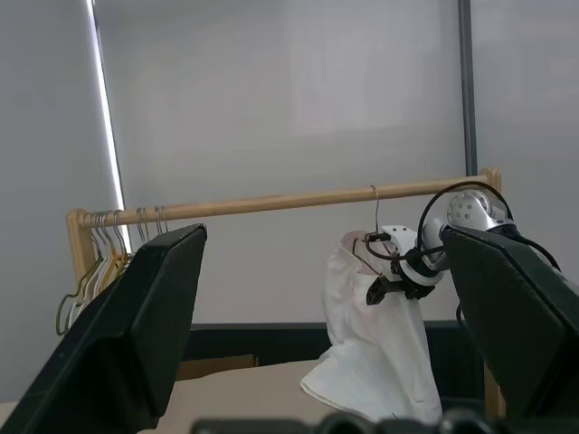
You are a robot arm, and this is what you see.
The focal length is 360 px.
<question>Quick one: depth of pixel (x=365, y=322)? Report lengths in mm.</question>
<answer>573 millimetres</answer>
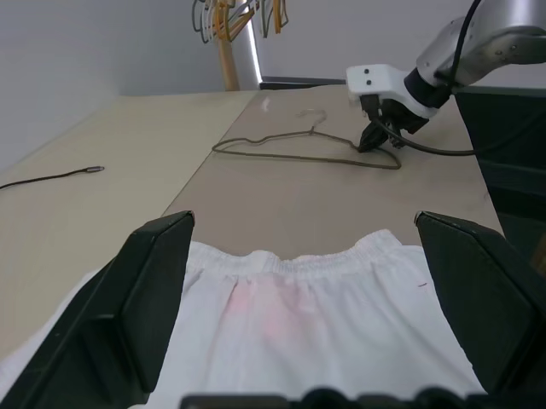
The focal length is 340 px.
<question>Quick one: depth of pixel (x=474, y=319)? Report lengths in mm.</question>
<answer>75 millimetres</answer>
